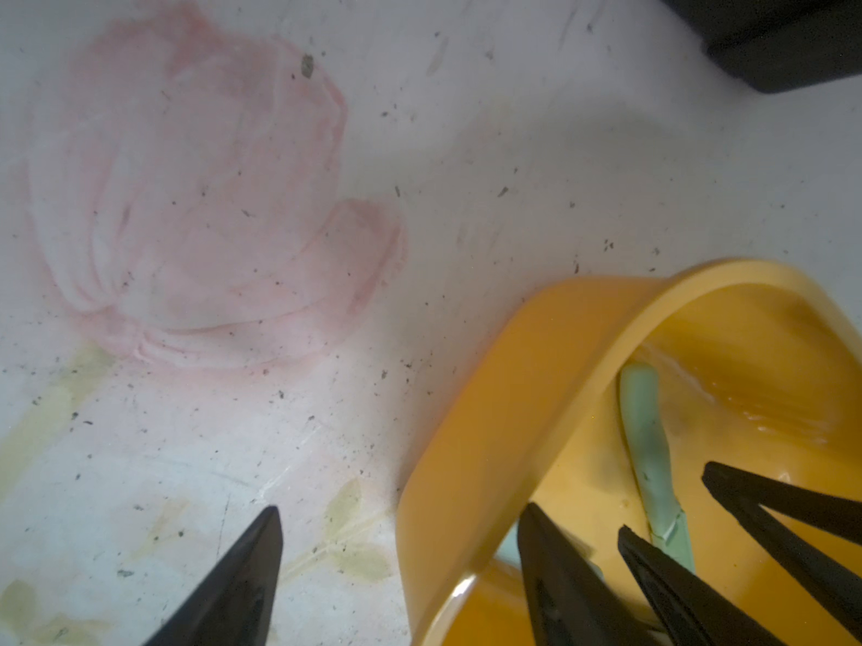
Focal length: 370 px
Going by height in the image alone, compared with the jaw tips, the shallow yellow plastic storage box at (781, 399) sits higher.
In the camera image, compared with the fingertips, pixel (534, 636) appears lower.
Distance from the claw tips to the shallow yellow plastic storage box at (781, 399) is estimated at 190 mm.
